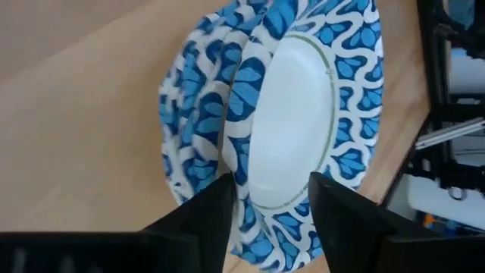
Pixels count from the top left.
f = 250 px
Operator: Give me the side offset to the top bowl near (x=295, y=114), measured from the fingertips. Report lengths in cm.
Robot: It comes to 3.2 cm to the right.
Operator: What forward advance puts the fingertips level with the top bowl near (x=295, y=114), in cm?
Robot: Roughly 10.8 cm ahead of the tips.
